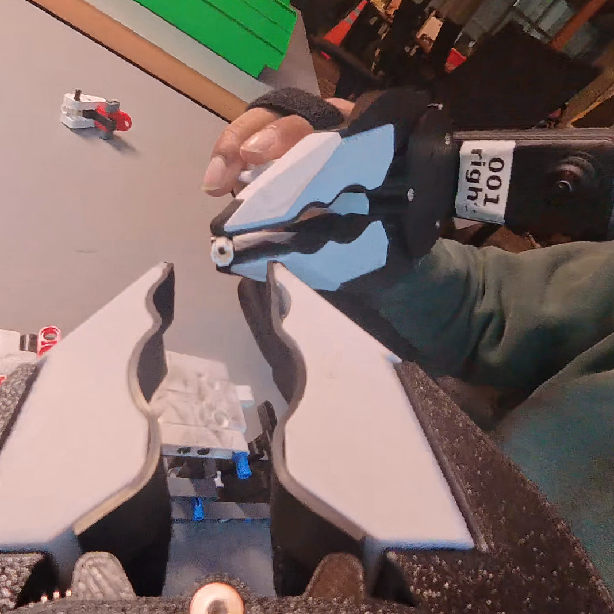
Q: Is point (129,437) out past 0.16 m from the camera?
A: no
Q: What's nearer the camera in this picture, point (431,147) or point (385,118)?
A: point (385,118)
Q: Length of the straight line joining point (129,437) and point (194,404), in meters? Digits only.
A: 0.092
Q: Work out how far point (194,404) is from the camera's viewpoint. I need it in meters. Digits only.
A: 0.164
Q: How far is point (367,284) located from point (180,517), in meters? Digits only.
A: 0.141
